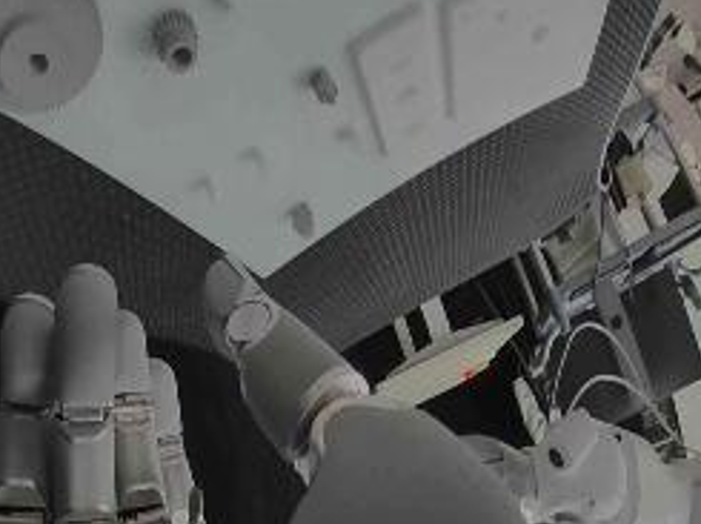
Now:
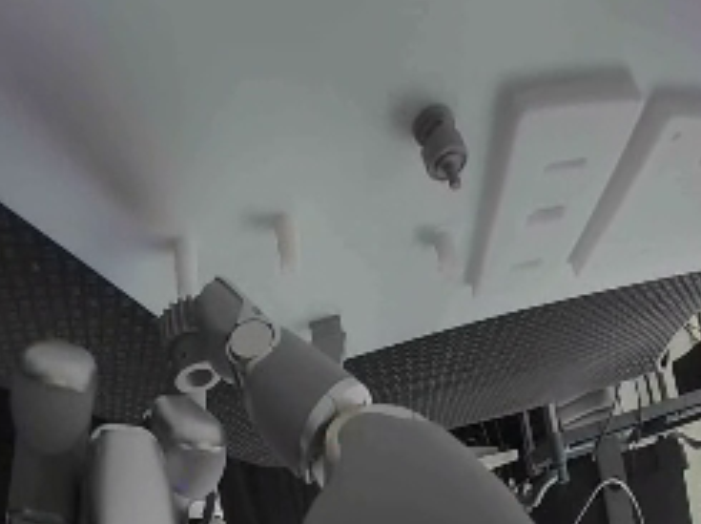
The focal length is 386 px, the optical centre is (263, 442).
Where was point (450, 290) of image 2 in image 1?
[374, 161]
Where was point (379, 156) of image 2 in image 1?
[297, 101]
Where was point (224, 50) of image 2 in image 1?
[215, 82]
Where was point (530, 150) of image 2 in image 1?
[374, 67]
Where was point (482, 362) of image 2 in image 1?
[431, 216]
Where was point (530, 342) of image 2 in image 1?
[464, 189]
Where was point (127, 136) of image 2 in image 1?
[176, 129]
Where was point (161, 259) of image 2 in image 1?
[196, 190]
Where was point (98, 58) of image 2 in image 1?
[162, 99]
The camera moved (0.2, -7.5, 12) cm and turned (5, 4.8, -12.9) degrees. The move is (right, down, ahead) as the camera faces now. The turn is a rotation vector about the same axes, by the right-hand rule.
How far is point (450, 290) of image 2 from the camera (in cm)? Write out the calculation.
Match in image 1: (374, 161)
Lens distortion: too large to triangulate
Estimated depth ~ 20.2 cm
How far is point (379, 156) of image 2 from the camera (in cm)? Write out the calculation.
Match in image 1: (297, 101)
Lens distortion: too large to triangulate
Estimated depth ~ 11.2 cm
